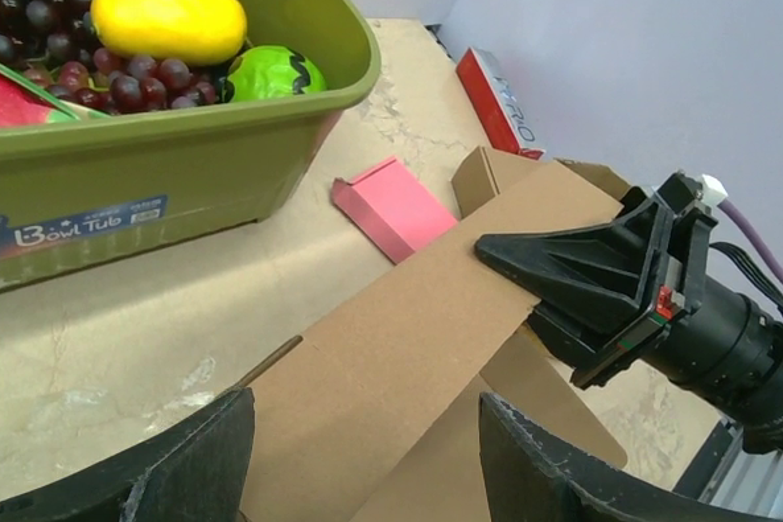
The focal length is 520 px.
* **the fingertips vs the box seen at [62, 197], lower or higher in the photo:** lower
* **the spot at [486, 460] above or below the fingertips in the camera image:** below
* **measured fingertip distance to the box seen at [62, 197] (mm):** 225
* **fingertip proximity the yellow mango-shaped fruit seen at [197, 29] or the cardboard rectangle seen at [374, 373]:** cardboard rectangle
